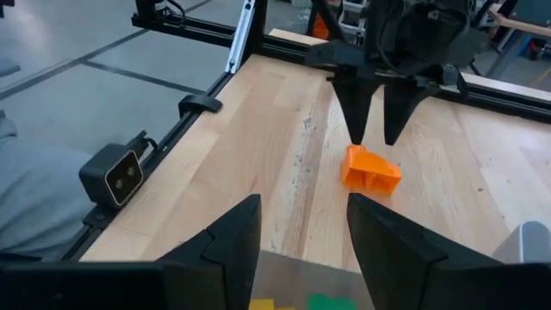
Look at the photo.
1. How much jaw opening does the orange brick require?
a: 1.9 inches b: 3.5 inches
a
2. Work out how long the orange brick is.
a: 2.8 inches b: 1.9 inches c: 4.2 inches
a
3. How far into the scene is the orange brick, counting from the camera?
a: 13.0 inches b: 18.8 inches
a
